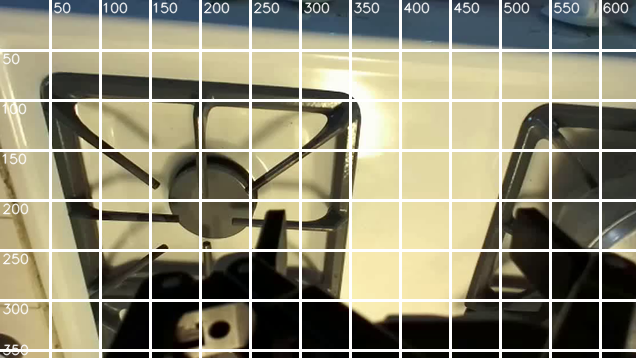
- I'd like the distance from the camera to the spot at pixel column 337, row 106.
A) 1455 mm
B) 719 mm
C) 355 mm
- C
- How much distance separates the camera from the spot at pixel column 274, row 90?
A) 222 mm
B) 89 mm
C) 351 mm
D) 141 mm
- C
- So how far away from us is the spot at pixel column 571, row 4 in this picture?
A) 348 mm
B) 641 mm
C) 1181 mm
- A
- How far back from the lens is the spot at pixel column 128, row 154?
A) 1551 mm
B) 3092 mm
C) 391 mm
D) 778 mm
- C
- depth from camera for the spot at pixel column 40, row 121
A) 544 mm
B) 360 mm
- B
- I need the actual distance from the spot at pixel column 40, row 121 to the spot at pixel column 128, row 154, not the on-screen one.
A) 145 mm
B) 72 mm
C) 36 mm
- B
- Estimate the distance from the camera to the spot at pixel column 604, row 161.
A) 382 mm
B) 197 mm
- A
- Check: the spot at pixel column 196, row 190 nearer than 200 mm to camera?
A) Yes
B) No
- B
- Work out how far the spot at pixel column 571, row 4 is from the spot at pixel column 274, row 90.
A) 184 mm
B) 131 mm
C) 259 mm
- C
